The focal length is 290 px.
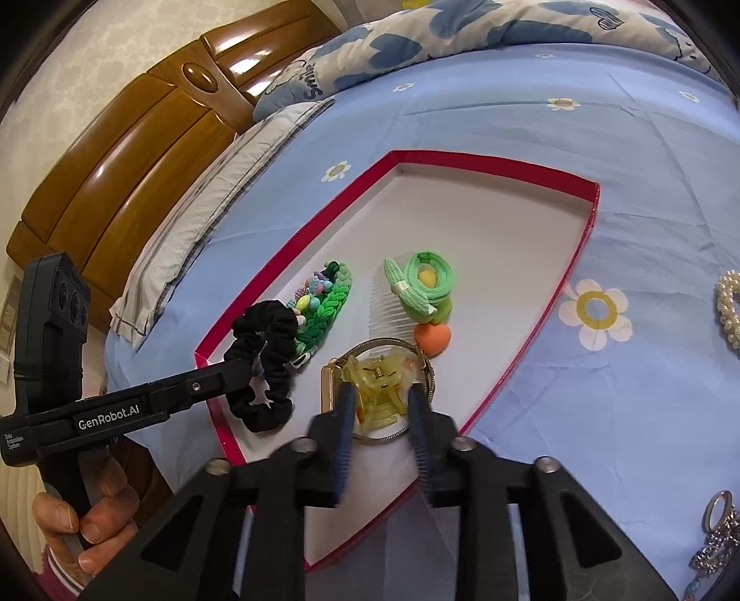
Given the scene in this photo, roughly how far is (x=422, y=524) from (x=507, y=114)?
39.6 cm

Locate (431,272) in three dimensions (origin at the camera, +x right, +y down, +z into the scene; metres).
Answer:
(0.032, -0.026, 0.162)

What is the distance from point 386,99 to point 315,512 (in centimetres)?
62.6

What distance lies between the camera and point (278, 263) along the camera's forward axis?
0.246 metres

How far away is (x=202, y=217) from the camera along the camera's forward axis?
1.537 feet

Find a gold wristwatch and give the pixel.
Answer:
(331, 389)

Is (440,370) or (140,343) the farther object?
(140,343)

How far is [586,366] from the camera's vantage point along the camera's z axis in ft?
0.374

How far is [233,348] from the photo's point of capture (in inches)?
7.07

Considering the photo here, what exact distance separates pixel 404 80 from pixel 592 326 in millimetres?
646

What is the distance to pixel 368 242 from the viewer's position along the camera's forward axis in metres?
0.238

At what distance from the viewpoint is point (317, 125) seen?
20.88 inches

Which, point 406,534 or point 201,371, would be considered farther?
point 201,371

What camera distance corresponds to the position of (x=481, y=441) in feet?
0.399

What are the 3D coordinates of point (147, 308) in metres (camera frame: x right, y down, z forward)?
(-0.425, -0.017, 0.405)

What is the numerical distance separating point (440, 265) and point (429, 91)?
0.432 m

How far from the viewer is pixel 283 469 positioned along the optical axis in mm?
68

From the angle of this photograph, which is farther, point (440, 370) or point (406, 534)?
point (440, 370)
